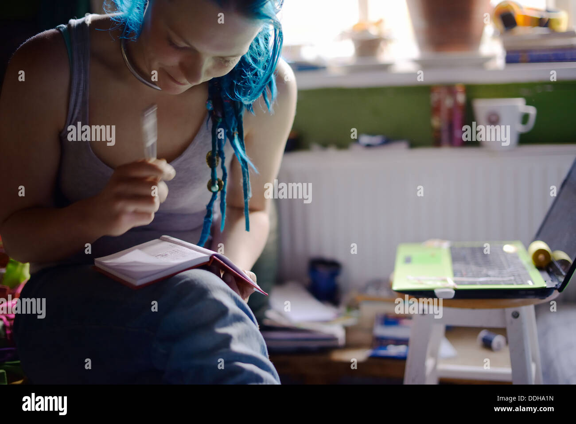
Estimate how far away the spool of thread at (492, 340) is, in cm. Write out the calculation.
Edge pixels: (477, 336), (505, 345)
Physical span ≈ 7.6 cm
Span in pixels = √((505 - 477)² + (345 - 336)²) = 29 px
Focal length ≈ 540 px
Distance from the camera = focal length · physical span / span in pixels = 540 · 7.6 / 29 = 141.5 cm
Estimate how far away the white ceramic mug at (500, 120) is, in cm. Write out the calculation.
Edge pixels: (473, 112), (536, 112)
Physical span ≈ 17.8 cm
Span in pixels = 536 - 473 = 63 px
Distance from the camera = focal length · physical span / span in pixels = 540 · 17.8 / 63 = 152.6 cm
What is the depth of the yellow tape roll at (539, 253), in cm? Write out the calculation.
Edge pixels: (539, 240), (539, 269)
Physical span ≈ 5.2 cm
Span in pixels = 269 - 240 = 29 px
Distance from the camera = focal length · physical span / span in pixels = 540 · 5.2 / 29 = 96.8 cm
